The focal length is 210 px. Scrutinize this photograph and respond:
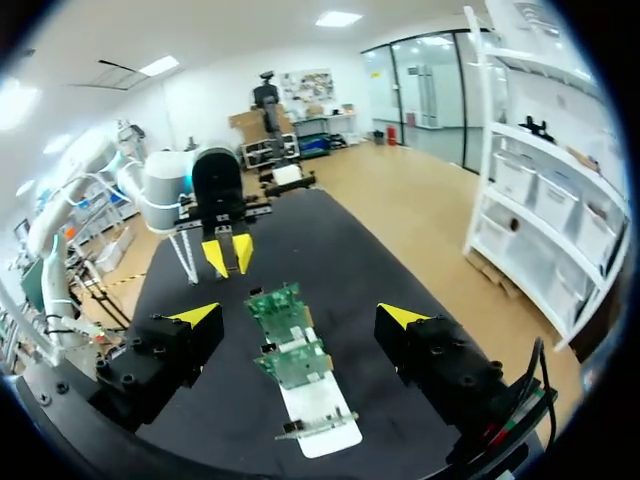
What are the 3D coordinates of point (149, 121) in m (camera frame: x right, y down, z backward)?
(-2.845, -2.027, -2.634)

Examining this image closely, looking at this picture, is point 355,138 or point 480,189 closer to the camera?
point 480,189

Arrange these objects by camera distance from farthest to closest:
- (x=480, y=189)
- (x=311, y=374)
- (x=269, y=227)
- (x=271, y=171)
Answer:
1. (x=271, y=171)
2. (x=480, y=189)
3. (x=269, y=227)
4. (x=311, y=374)

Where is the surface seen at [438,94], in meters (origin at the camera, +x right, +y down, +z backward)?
(2.127, -2.234, -2.348)

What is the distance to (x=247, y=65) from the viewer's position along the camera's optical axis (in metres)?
2.795

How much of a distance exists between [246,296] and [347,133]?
14.661ft

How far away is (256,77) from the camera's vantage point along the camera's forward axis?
298.7 centimetres

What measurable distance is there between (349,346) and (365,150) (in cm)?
398.3

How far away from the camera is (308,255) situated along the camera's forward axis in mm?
494

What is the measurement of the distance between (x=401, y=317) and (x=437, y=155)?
12.953ft

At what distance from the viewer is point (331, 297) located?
0.384 metres

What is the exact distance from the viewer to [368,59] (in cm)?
334.0

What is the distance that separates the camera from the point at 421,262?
4.411 feet

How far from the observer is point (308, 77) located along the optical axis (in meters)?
3.314

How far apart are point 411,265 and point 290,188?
5.425 feet

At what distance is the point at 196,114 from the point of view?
2934 mm

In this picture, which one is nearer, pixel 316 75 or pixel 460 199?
pixel 460 199

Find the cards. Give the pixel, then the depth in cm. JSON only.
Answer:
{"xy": [288, 339], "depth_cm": 28.4}
